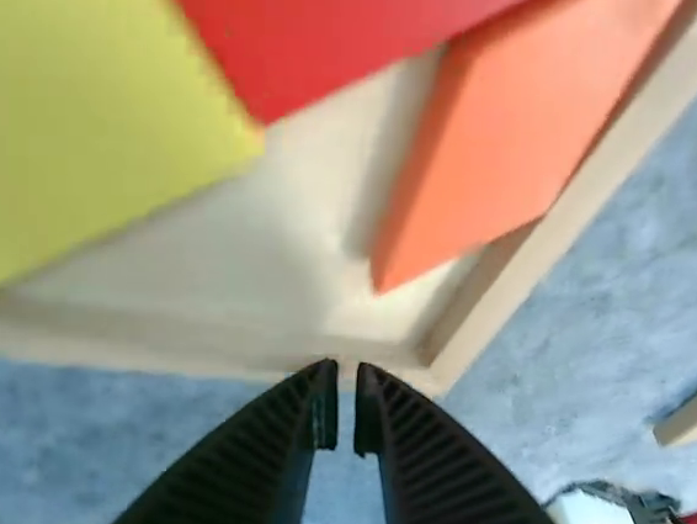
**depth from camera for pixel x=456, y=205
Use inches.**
~3.7in.

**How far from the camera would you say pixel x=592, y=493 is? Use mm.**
~220mm.

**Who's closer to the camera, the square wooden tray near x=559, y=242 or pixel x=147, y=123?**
Pixel x=147, y=123.

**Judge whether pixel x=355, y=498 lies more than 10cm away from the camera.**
Yes.

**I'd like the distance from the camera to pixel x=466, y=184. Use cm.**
~9.1cm.

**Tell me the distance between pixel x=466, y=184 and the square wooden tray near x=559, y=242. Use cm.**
~2.6cm.

